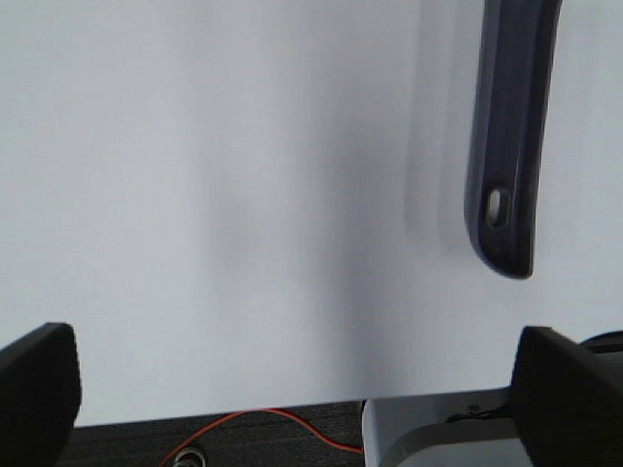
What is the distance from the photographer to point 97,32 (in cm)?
27.9

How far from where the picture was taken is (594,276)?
0.945ft

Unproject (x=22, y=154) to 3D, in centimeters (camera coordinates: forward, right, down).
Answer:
(28.5, -15.2, -4.2)

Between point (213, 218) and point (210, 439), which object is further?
point (210, 439)

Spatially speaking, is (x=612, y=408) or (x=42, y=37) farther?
(x=42, y=37)

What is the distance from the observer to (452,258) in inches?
11.32

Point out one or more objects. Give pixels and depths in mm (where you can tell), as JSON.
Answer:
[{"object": "thin red cable", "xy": [270, 411]}, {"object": "pale grey rounded housing", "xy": [446, 466]}, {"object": "small metal fitting", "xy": [183, 463], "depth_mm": 1063}]

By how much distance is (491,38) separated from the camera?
0.273 meters

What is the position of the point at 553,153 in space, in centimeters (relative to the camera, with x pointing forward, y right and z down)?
(28.3, 12.4, -4.1)

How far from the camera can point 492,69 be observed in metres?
0.272

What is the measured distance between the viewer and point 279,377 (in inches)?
11.59

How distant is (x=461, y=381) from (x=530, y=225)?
0.089 metres

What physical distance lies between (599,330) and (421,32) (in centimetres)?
17.9

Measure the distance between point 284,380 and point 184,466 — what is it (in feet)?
2.896

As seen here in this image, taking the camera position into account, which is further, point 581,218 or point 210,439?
point 210,439

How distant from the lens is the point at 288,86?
281 mm

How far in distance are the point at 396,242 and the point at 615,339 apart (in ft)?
0.407

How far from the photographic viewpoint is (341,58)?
280 millimetres
